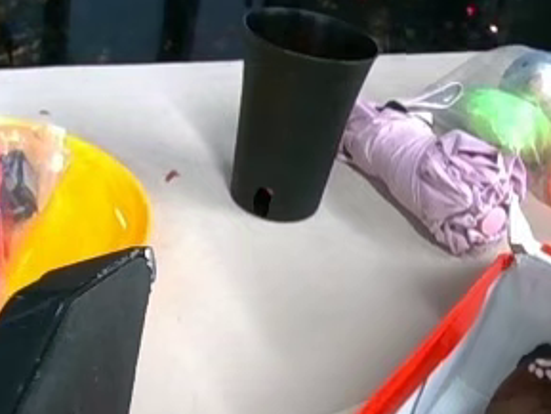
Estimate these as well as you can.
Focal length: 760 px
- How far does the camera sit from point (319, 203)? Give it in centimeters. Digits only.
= 47.9
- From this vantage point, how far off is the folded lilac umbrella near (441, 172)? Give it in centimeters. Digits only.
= 44.8
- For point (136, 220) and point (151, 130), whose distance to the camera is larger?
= point (151, 130)
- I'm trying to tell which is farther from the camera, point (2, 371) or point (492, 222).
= point (492, 222)
